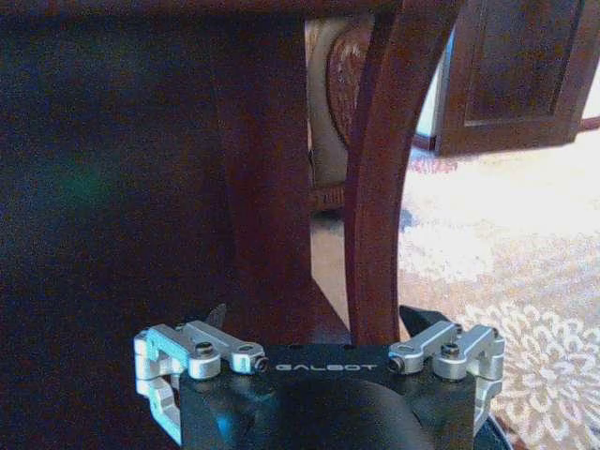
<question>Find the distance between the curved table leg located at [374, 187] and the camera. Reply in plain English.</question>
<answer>The camera is separated from the curved table leg located at [374, 187] by 44.4cm.</answer>
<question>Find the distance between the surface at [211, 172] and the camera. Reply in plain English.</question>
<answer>The camera is separated from the surface at [211, 172] by 73.3cm.</answer>
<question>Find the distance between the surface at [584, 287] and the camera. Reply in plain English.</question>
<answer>The camera is separated from the surface at [584, 287] by 98.1cm.</answer>
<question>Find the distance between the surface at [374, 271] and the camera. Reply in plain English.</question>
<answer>The camera is separated from the surface at [374, 271] by 49.5cm.</answer>
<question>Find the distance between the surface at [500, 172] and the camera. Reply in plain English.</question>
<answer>The camera is separated from the surface at [500, 172] by 175.0cm.</answer>
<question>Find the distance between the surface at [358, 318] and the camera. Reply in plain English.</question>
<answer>The camera is separated from the surface at [358, 318] by 51.8cm.</answer>
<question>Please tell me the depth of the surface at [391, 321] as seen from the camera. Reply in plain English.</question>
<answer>From the look of it, the surface at [391, 321] is 53.3cm from the camera.</answer>
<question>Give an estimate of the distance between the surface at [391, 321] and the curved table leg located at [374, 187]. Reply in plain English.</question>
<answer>A string stretched from the surface at [391, 321] to the curved table leg located at [374, 187] would measure 20.9cm.</answer>
